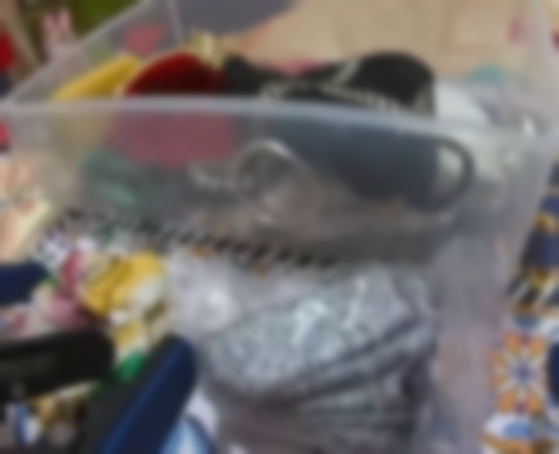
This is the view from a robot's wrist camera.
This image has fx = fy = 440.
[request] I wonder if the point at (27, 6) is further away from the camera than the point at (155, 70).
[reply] Yes.
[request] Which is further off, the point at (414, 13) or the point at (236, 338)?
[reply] The point at (414, 13).
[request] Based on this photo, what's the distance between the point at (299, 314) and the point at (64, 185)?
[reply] 7.0 in.
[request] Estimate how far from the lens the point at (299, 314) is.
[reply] 4.2 in.
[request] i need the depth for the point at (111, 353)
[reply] 5.3 in.
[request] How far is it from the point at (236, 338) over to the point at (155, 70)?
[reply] 6.0 in.
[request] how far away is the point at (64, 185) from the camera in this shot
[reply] 8.9 in.
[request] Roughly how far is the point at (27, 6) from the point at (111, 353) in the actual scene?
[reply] 72.4 in.
